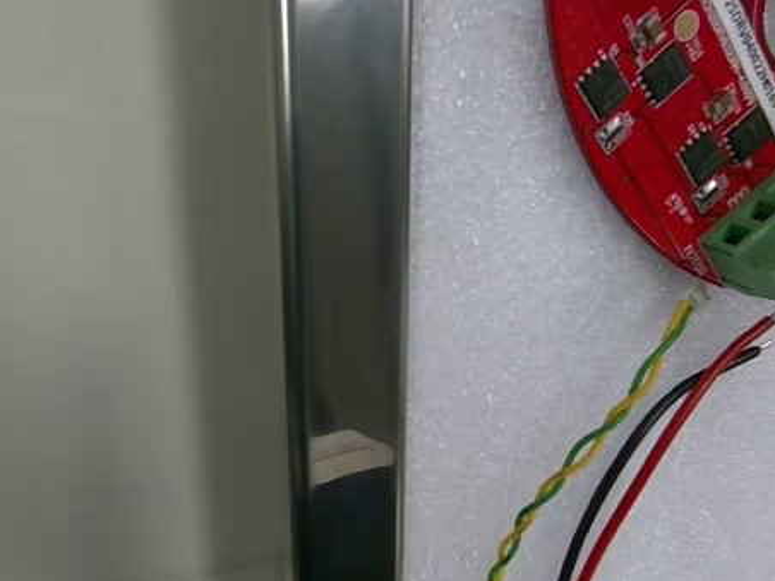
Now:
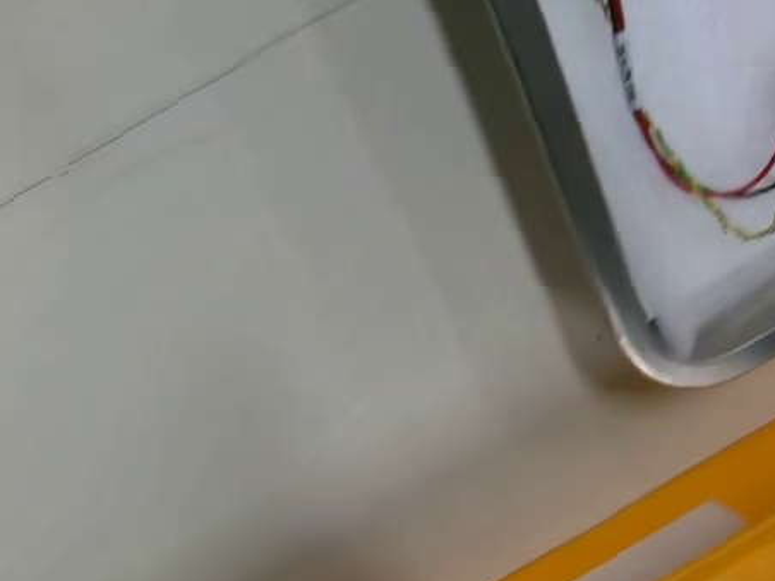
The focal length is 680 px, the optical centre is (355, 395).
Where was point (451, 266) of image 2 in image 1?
out of view
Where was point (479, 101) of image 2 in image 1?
out of view
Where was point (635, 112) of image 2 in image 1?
out of view
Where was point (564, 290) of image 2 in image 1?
out of view
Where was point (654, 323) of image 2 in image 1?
out of view
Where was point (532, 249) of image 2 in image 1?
out of view
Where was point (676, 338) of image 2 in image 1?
out of view
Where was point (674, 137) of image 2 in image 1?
out of view
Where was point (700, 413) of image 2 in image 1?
out of view
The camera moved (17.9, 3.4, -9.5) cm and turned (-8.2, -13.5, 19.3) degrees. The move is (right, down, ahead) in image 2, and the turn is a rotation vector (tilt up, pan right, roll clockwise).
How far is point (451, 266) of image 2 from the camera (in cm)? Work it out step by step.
Same point in image 1: out of view, so can't triangulate
Estimated depth ≈ 23.5 cm
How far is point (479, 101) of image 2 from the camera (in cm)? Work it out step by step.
Same point in image 1: out of view, so can't triangulate
Estimated depth ≈ 21.7 cm
